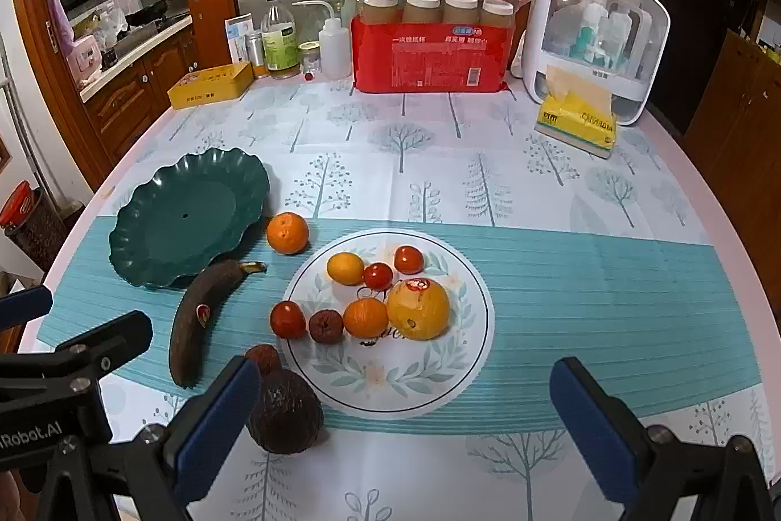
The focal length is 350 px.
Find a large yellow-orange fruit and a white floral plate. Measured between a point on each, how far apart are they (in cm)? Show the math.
Large yellow-orange fruit: at (419, 310), depth ≈ 27.4 cm
White floral plate: at (460, 355), depth ≈ 29.8 cm
Gap in the image plane ≈ 5.8 cm
Depth gap = 29.8 - 27.4 = 2.4 cm
Total distance = √(gap in the image plane² + depth gap²) = √(5.8² + 2.4²) = 6.3 cm
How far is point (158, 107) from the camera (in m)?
1.307
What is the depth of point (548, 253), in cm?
36.9
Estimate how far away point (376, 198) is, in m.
0.416
